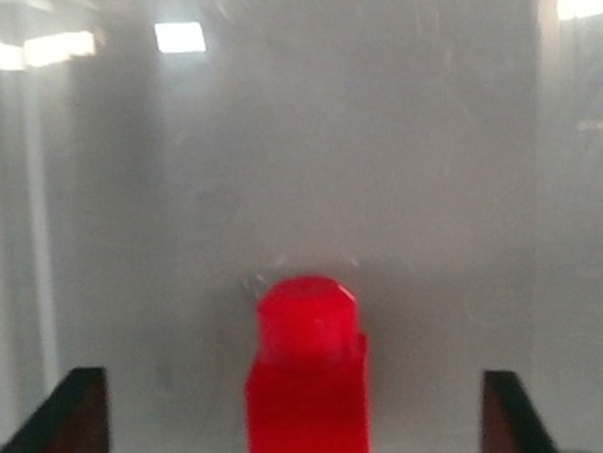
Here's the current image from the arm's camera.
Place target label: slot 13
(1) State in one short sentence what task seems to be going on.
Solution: A gripper seems to be lining up to grasp a red object.
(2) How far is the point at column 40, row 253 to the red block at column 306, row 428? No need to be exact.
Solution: 10 cm
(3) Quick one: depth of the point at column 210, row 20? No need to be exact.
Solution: 20 cm
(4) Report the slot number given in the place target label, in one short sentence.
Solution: The place target is slot 13.
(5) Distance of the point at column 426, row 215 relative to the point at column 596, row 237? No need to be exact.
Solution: 5 cm
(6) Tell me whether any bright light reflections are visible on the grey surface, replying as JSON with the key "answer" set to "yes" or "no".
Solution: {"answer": "yes"}
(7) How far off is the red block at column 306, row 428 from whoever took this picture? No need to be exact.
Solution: 18 cm
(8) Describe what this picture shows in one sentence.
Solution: A bright red object with a blocky lower part and a narrower rounded top sits against a shiny grey surface, with dark gripper fingertips at the lower left and right edges.
